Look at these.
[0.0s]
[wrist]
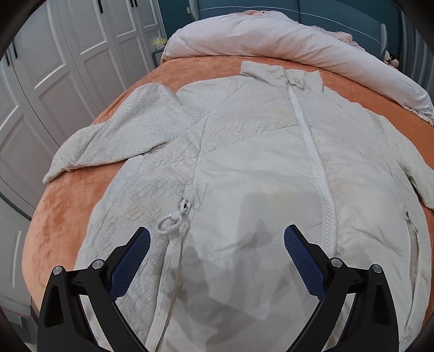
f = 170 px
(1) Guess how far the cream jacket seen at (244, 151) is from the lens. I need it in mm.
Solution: Somewhere near 215 mm.
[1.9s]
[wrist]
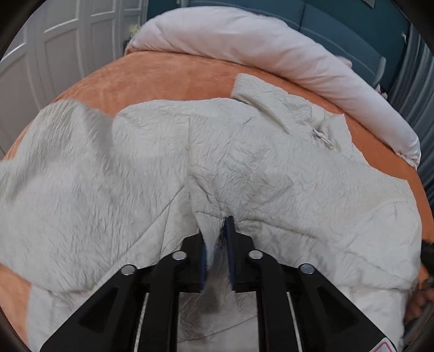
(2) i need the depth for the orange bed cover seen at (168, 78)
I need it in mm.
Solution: I'd say 285 mm.
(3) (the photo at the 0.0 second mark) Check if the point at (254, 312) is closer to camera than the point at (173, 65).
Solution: yep
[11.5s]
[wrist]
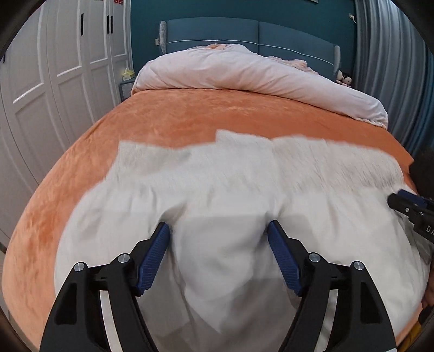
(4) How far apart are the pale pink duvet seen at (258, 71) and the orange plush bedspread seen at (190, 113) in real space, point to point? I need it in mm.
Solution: Somewhere around 461 mm.
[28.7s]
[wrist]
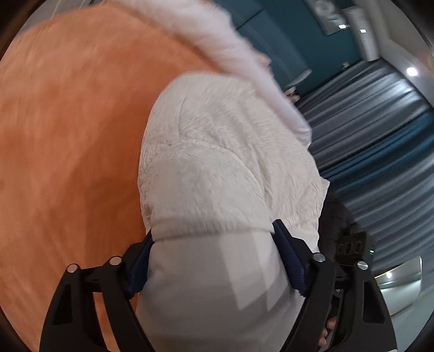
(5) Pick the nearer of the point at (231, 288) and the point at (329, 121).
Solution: Pretty sure it's the point at (231, 288).
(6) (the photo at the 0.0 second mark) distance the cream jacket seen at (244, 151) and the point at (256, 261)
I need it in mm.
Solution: 137 mm
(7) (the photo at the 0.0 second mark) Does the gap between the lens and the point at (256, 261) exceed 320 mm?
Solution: nope
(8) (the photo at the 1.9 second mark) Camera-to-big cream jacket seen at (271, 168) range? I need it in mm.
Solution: Its depth is about 141 mm.
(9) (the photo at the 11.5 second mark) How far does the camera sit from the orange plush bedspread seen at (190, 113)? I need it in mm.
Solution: It's roughly 511 mm from the lens.
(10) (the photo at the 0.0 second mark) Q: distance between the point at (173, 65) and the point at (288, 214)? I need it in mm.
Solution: About 797 mm, straight-line.
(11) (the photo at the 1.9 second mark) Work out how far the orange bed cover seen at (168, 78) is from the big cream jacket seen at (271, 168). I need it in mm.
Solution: I get 290 mm.
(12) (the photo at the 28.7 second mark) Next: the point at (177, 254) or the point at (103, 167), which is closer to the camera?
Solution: The nearer one is the point at (177, 254).
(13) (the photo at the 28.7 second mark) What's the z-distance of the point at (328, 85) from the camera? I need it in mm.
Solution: 1674 mm.
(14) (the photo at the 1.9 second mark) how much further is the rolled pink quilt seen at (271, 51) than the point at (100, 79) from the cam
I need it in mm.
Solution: 154 mm, approximately.
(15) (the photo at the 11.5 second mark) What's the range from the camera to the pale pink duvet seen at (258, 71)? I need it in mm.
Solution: Roughly 670 mm from the viewpoint.
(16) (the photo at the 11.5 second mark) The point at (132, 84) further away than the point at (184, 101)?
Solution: yep
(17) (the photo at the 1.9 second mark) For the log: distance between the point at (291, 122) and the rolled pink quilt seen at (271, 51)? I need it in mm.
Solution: Roughly 447 mm.
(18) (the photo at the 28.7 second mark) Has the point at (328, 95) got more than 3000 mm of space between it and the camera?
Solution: nope
